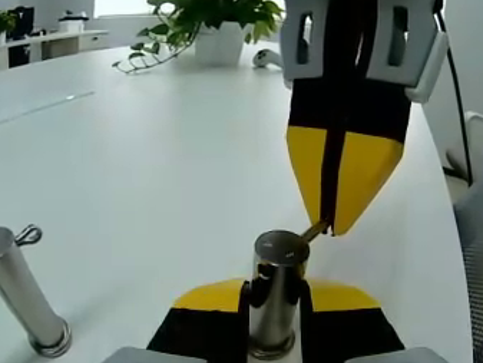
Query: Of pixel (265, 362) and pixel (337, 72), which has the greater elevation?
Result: pixel (337, 72)
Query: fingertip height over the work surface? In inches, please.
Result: 1.5 inches
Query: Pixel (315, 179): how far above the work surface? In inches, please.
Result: 2.9 inches
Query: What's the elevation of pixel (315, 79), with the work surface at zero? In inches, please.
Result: 4.5 inches
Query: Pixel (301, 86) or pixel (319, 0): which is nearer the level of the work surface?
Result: pixel (301, 86)
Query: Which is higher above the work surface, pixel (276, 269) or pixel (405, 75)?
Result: pixel (405, 75)
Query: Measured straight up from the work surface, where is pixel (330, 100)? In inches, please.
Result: 4.2 inches
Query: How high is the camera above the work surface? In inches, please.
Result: 5.3 inches
